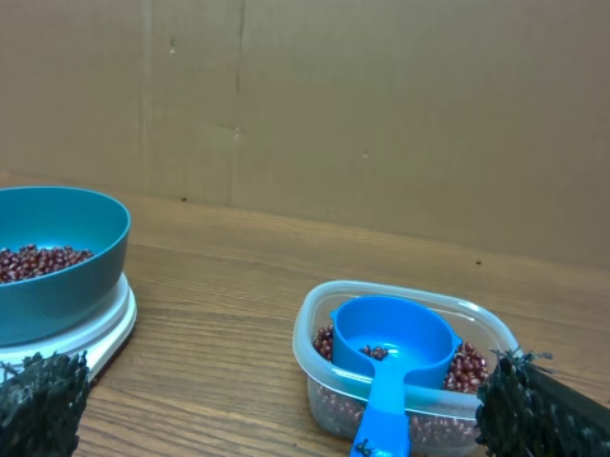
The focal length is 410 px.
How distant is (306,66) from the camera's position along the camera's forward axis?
1.804ft

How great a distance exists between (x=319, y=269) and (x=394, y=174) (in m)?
0.19

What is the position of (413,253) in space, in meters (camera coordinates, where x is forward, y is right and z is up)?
(0.576, 0.150, -0.034)

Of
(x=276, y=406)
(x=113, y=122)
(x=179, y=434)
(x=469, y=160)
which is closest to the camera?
(x=179, y=434)

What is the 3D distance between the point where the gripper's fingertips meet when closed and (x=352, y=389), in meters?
0.17

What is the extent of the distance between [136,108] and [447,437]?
570 millimetres

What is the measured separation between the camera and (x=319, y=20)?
0.53m

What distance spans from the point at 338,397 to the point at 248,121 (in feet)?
1.39

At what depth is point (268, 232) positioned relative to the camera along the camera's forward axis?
580 millimetres

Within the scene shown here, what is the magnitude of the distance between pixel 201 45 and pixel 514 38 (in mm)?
400

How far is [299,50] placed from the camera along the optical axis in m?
0.54

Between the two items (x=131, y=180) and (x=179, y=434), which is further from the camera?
(x=131, y=180)

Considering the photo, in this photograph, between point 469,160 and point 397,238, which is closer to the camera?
point 469,160

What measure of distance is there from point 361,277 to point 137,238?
0.943 feet

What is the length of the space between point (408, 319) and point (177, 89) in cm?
45.5

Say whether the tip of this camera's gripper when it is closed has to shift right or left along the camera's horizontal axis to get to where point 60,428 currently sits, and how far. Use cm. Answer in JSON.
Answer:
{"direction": "left", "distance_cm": 4.7}

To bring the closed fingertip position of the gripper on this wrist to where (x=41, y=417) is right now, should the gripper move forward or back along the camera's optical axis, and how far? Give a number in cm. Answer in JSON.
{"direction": "back", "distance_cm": 1.8}

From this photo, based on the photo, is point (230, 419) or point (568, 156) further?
point (568, 156)

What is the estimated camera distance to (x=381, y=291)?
0.34m

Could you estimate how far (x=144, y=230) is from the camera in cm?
54.3

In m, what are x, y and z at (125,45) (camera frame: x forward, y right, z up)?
(0.567, -0.253, 0.258)

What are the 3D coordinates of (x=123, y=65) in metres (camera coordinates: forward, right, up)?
(0.578, -0.260, 0.234)

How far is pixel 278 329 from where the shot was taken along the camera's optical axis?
396 mm

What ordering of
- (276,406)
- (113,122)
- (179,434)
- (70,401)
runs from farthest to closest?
(113,122) → (276,406) → (179,434) → (70,401)

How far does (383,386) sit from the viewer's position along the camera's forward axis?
0.788 feet

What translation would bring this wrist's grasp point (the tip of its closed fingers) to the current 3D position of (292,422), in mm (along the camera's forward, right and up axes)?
(208, -6, -108)

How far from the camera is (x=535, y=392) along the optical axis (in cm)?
8.1
